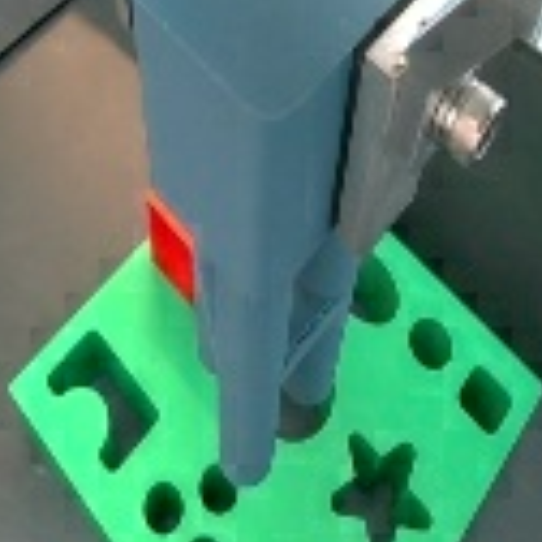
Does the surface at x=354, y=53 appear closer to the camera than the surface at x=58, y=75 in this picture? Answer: Yes.
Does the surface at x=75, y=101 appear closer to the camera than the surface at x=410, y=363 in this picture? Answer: No.
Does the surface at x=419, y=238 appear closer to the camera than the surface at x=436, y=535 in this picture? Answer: No.
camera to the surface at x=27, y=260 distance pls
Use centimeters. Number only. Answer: 47.8
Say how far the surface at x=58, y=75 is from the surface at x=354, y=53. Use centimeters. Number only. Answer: 48.5
